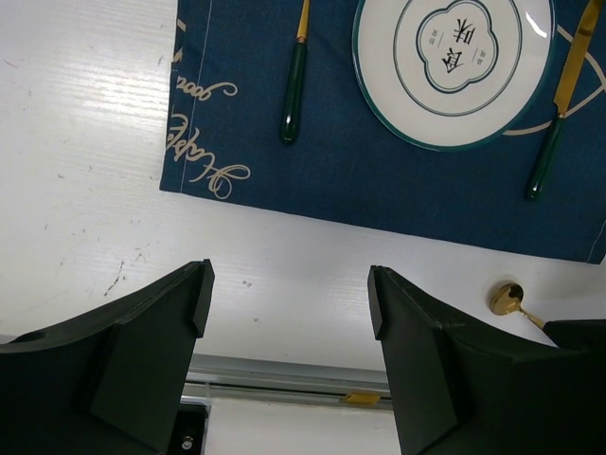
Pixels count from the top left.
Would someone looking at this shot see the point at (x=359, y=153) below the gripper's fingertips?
No.
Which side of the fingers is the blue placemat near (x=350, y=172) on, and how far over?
2 in right, more or less.
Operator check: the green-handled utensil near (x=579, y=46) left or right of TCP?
Going by the photo, right.
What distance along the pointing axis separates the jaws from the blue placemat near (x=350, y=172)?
Approx. 7 in.
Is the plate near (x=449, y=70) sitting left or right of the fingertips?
Right, judging by the image.
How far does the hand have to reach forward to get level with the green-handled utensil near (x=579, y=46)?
Looks like 10 in.
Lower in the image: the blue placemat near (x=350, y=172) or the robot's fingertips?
In the image, the robot's fingertips appear lower than the blue placemat near (x=350, y=172).
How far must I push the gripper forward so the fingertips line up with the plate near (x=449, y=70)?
Around 9 in to go.
